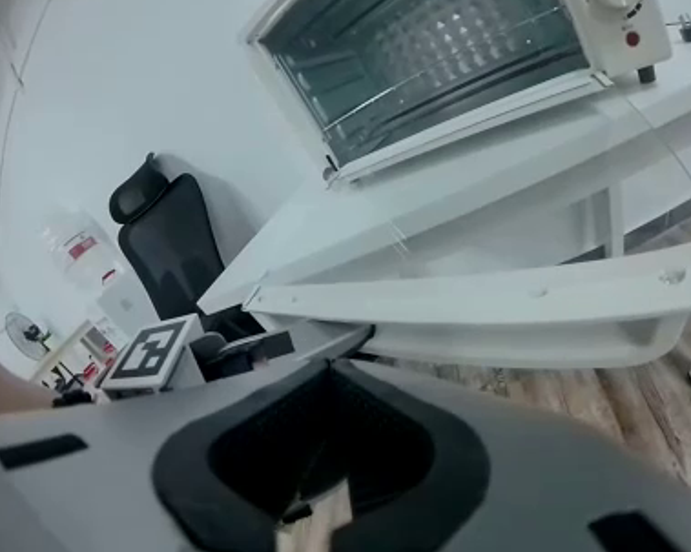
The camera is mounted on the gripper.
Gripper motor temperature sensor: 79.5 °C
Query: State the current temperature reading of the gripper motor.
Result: 79.5 °C
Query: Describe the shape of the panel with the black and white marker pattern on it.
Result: It is a flat, four-sided panel, roughly square.
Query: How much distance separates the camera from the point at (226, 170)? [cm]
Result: The camera is 85.3 cm from the point at (226, 170).
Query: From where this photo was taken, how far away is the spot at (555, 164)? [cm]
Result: I'd estimate 17.5 cm.
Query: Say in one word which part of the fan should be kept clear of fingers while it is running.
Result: Blades
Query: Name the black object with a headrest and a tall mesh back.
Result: An office chair
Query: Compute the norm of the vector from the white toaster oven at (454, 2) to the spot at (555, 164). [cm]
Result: Straight line: 36.5 cm.
